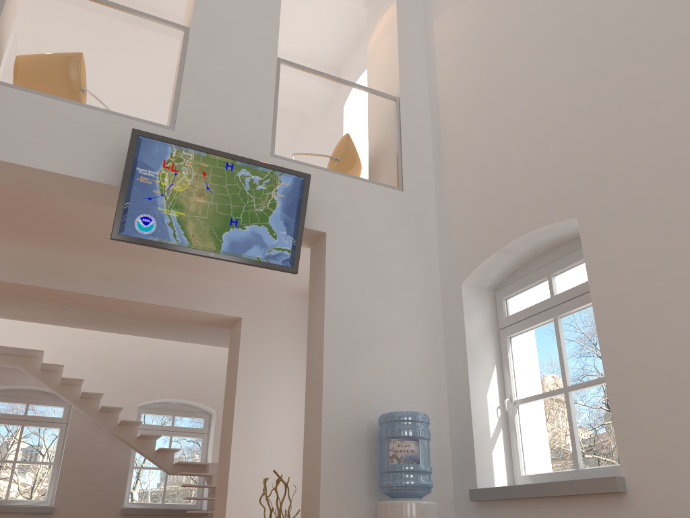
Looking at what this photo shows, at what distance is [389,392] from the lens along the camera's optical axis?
4.71 m

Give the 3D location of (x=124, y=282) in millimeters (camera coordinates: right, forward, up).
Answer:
(-2425, 6586, -264)

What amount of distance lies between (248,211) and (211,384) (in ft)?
22.0

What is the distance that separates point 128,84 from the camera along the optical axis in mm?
4749

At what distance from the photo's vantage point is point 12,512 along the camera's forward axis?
8.62 metres

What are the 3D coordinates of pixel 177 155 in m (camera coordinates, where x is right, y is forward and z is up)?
(-1.23, 4.40, 0.76)

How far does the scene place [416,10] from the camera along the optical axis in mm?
6665

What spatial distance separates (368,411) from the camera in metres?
4.57

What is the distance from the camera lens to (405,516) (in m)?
3.93

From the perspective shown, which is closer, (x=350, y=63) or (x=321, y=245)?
(x=321, y=245)

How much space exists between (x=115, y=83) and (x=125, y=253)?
2.21 metres

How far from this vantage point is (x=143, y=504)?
381 inches

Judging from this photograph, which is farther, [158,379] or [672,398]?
[158,379]

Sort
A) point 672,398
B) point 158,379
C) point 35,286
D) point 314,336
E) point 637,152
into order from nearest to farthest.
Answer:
point 672,398 → point 637,152 → point 314,336 → point 35,286 → point 158,379

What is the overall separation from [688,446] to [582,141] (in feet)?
6.69

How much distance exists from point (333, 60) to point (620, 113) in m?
5.68

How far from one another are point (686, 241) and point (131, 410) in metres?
8.88

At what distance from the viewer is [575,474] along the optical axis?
400 centimetres

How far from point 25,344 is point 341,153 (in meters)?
6.88

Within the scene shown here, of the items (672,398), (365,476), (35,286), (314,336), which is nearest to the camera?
(672,398)

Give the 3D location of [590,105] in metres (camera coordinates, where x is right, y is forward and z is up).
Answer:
(1.67, 4.06, 1.04)

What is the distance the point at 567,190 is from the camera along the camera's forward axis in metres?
4.11

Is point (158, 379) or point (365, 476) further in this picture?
point (158, 379)
